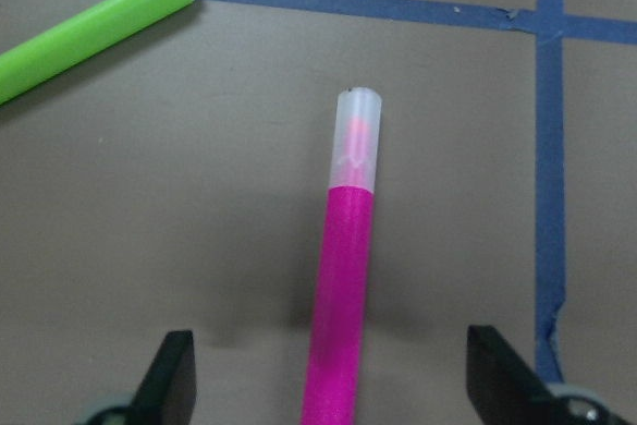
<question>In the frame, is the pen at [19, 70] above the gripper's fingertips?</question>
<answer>Yes.</answer>
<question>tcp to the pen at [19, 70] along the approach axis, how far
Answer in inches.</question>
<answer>I'd say 1.3 inches.</answer>
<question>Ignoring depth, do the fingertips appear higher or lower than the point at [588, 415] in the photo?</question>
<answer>The fingertips are higher in the photo.</answer>
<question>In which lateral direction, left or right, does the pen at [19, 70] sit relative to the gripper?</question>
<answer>I'd say left.</answer>
